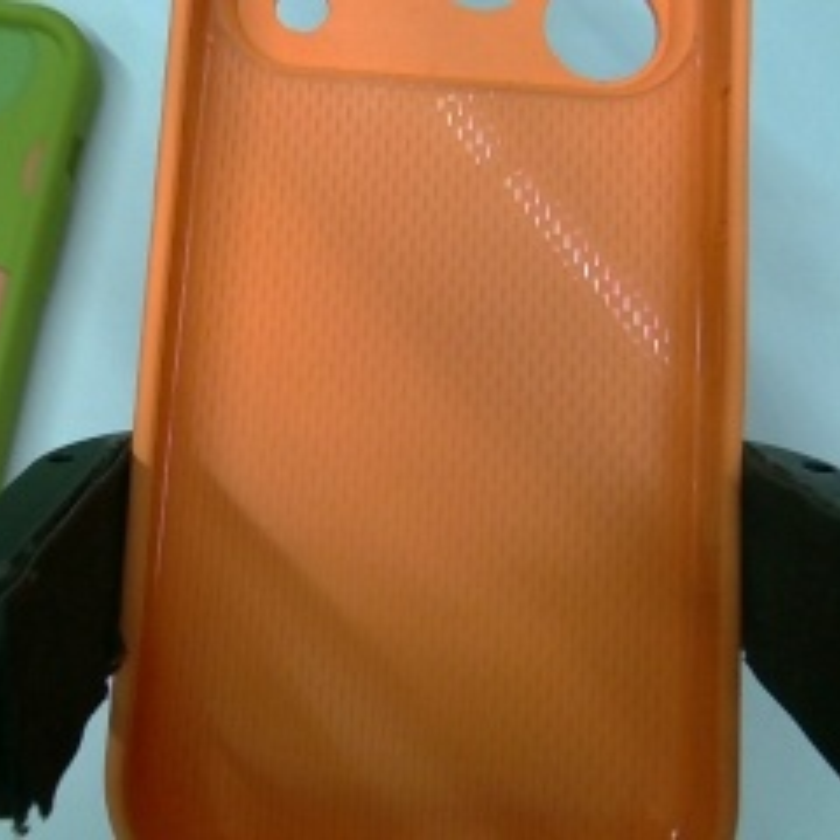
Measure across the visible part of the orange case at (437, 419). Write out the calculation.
Actual size ≈ 6.7 cm
Edges: (136, 414), (738, 425)
Apparent size = √((738 - 136)² + (425 - 414)²) = 602 px
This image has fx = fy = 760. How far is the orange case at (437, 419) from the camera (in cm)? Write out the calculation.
Distance from the camera = focal length × actual size / apparent size = 760 × 6.7 / 602 = 8.5 cm
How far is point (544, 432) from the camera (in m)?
0.09
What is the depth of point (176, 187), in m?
0.09
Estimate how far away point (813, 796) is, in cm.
15.3
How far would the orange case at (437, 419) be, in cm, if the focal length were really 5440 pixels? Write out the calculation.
Distance from the camera = focal length × actual size / apparent size = 5440 × 6.7 / 602 = 60.5 cm
